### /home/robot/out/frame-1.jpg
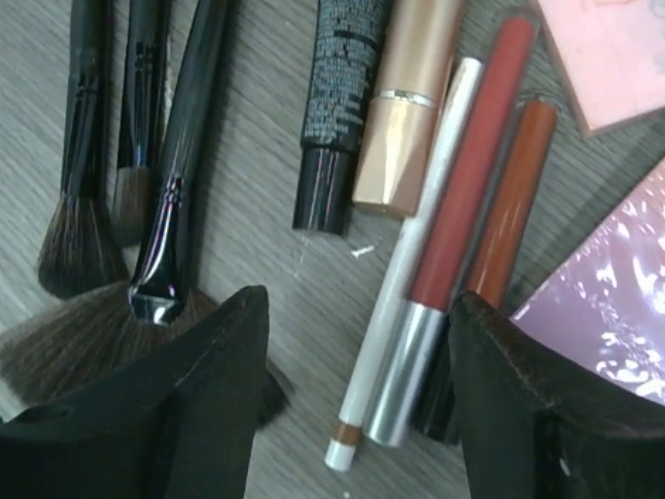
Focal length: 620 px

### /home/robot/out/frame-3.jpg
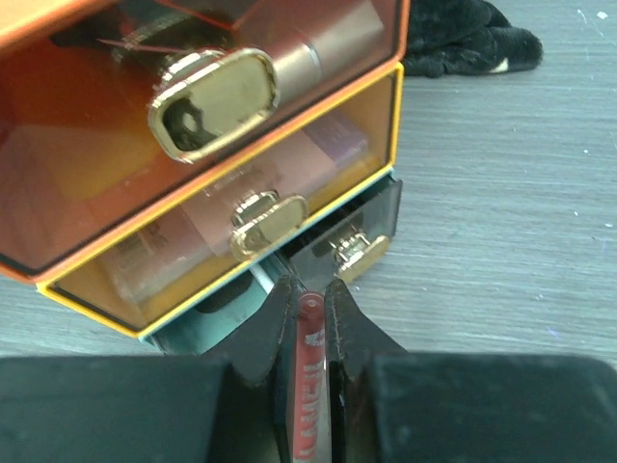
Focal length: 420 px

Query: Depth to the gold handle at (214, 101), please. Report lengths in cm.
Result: 11.6
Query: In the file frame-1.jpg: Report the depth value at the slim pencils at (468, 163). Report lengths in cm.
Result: 17.4
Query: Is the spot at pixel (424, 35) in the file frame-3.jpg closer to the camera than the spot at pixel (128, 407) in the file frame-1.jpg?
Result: No
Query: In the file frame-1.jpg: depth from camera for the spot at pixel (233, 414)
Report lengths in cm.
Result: 11.1
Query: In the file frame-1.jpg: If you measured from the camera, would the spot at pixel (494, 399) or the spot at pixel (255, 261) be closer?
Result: spot at pixel (494, 399)
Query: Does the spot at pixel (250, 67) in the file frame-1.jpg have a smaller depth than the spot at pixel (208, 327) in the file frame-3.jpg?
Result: Yes
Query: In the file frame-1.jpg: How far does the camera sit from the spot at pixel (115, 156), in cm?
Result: 20.3
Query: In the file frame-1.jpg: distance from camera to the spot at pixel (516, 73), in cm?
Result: 17.5
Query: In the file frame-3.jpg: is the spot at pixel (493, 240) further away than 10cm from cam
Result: Yes
